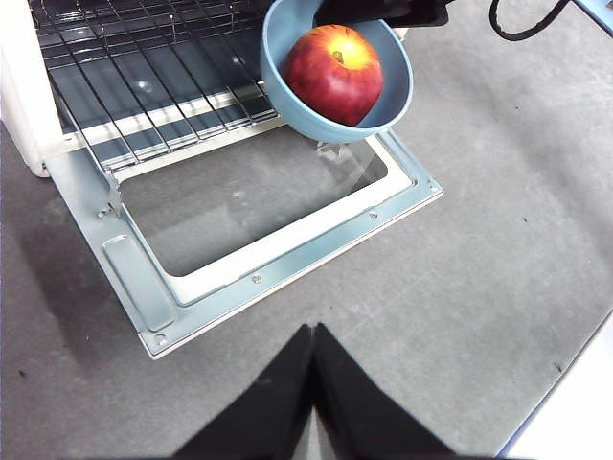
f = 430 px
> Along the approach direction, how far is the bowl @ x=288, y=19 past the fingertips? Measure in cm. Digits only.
27.3
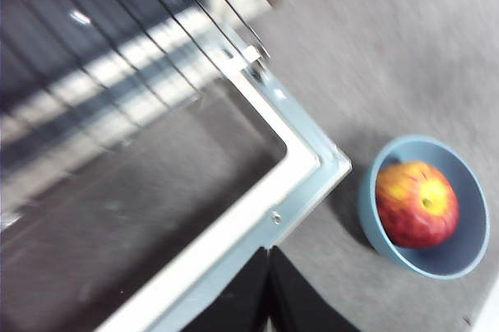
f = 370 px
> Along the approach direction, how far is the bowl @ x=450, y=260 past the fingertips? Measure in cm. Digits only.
17.4
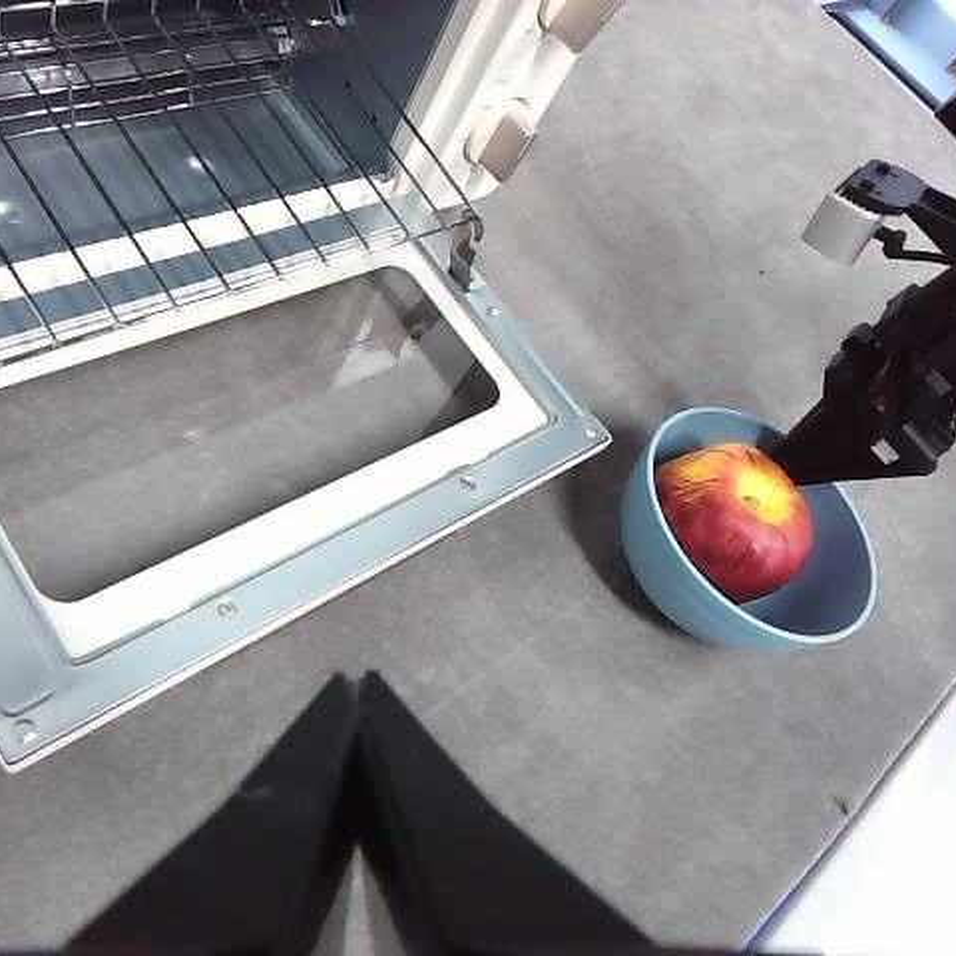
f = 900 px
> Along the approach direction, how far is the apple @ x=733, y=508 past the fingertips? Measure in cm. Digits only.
26.2
